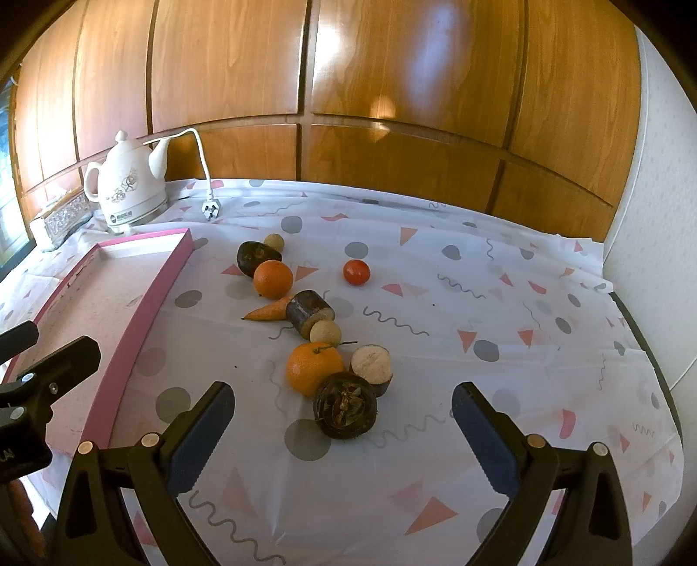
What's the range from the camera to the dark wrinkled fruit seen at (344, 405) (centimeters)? I'd say 15.4 cm.
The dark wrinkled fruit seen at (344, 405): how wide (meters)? It's about 0.040 m across.
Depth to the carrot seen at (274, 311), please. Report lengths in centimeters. Somewhere near 23.7 cm.
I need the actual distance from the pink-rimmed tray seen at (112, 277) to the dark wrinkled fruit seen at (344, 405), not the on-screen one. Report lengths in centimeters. Straight line: 34.2 cm.
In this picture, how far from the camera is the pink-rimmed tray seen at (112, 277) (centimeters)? The pink-rimmed tray seen at (112, 277) sits about 26.1 cm away.
